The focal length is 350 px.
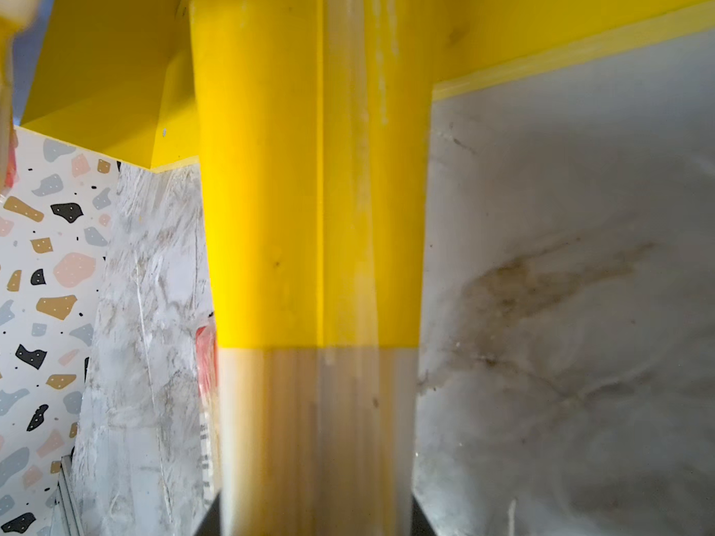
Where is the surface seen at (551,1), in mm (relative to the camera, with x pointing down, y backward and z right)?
(-83, -125, 63)

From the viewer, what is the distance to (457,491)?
5.22 inches

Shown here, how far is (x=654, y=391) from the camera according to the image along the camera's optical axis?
0.10m

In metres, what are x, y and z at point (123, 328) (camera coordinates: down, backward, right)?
(0.073, -0.409, -0.303)

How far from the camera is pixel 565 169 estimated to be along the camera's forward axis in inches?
4.94

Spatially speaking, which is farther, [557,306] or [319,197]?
[557,306]

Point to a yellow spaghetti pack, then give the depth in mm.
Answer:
(309, 233), 66 mm

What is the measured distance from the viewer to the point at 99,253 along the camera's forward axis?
562mm

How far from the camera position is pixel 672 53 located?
0.11m

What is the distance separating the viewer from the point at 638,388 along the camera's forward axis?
0.351ft

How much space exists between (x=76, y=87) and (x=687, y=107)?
1.484ft

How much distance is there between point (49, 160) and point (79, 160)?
41mm

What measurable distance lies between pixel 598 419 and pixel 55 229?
27.83 inches

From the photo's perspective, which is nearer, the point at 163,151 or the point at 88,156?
the point at 163,151

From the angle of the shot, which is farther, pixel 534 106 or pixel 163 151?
pixel 163 151

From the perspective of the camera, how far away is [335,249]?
0.07 m

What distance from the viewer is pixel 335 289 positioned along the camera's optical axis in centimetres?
6.6

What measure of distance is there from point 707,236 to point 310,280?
10.7cm
